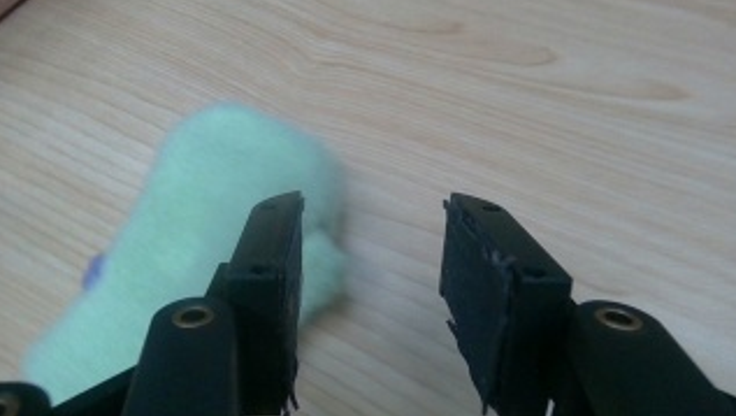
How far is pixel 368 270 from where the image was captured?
168 millimetres

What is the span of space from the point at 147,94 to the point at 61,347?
11.6 cm

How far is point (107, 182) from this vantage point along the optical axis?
0.186 meters

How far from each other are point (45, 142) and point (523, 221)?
18.9cm

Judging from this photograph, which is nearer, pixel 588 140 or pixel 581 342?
pixel 581 342

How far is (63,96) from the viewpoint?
21.0 centimetres

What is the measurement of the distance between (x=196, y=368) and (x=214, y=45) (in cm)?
19.8

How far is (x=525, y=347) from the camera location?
0.076 meters

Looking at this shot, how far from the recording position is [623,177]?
0.617 ft

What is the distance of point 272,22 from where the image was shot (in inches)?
9.21

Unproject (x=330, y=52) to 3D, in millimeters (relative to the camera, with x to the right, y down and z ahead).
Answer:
(-17, -69, 223)

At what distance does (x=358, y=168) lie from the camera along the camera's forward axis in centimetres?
19.0

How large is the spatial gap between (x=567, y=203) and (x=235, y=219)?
0.374ft

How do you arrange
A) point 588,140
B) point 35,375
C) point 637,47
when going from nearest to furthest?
1. point 35,375
2. point 588,140
3. point 637,47

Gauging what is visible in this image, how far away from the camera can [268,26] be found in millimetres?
232

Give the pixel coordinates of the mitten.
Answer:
[205,203]

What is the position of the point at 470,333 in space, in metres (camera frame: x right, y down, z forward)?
(0.017, 0.022, 0.089)

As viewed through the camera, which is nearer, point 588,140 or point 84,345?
point 84,345
